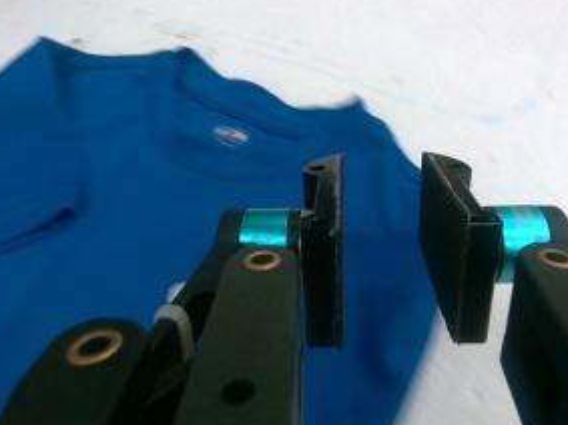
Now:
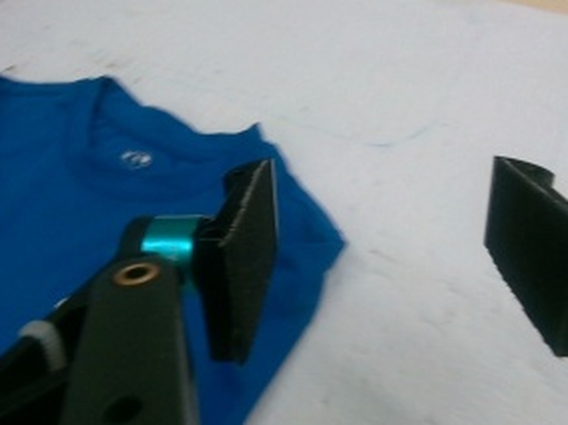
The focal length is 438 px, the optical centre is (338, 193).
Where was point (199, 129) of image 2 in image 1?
[290, 102]
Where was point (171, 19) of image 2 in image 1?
out of view
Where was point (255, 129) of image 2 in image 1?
[359, 102]
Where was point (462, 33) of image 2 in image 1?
out of view
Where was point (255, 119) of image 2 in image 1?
[349, 91]
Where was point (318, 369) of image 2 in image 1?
[463, 358]
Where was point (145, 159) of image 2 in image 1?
[238, 135]
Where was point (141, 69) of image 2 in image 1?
[214, 39]
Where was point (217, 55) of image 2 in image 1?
[292, 23]
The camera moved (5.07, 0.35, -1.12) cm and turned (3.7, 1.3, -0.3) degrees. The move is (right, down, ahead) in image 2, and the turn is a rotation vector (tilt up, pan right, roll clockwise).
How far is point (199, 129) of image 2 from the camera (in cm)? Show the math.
In image 1: (290, 102)
Lens distortion: small
Corrected for the turn = (290, 102) rotated by (-3.7, -1.3, 0.3) degrees = (281, 131)
Parallax in x = 281 - 199 = 82 px
Pixels from centre = 281 - 338 = -57 px
Depth = (focal length × move right - pixels from centre × move ahead) / parallax = (438 × 5.07 - (-57) × (-1.12)) / 82 = (2220.66 - 63.84) / 82 = 2156.82 / 82 = 26.3 cm
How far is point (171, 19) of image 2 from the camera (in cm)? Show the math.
In image 1: out of view, so can't triangulate
Depth by eye ≈ 35.8 cm
